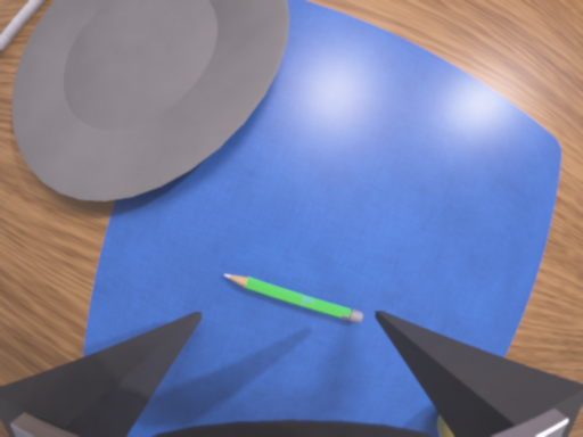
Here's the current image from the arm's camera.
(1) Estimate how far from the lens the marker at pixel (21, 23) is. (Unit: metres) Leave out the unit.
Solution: 0.151
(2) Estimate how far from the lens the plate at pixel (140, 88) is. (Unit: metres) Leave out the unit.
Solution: 0.163
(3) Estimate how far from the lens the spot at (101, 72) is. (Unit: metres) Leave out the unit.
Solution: 0.162
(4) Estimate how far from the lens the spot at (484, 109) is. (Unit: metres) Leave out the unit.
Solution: 0.177
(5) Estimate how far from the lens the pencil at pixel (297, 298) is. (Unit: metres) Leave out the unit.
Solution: 0.166
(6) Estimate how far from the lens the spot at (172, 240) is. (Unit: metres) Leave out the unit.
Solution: 0.170
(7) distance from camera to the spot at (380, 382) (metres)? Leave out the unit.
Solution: 0.177
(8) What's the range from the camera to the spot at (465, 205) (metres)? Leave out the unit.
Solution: 0.177
